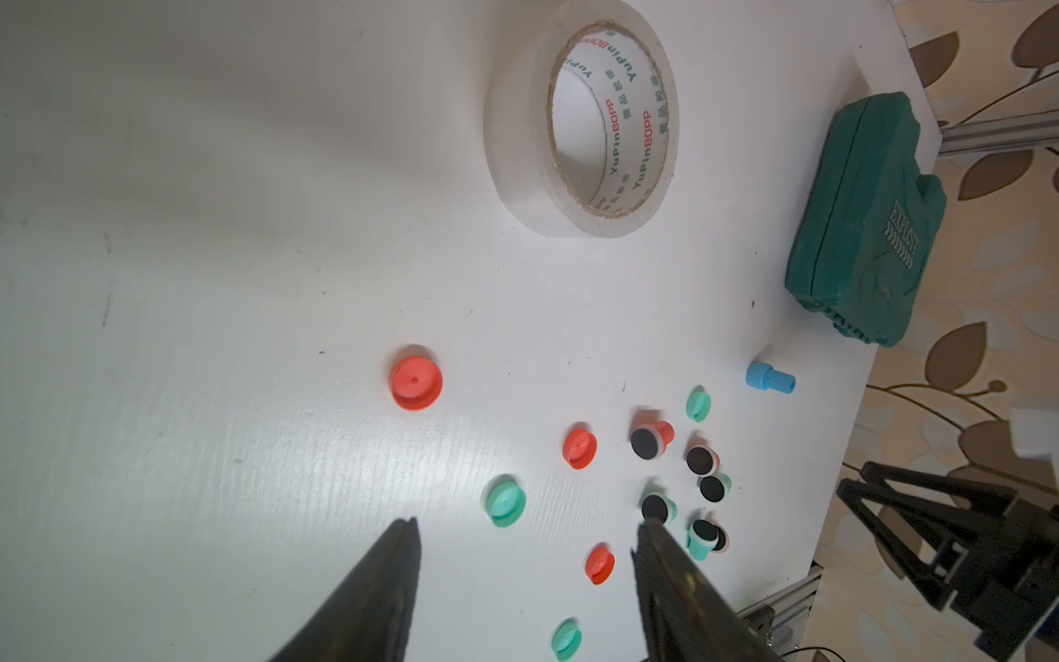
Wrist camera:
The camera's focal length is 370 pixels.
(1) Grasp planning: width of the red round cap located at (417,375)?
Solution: 2.6 centimeters.
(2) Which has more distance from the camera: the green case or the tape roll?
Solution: The green case.
